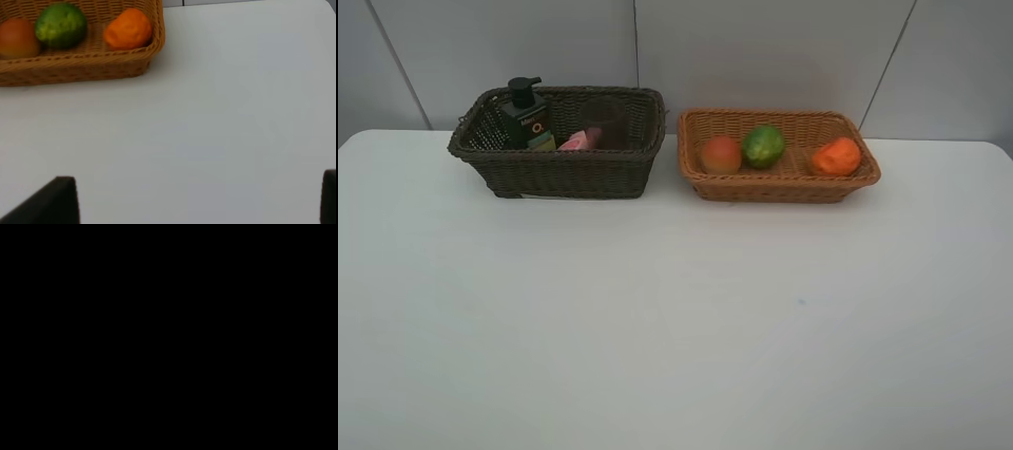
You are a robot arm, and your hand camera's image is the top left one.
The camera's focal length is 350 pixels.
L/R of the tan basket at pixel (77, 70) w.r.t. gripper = left
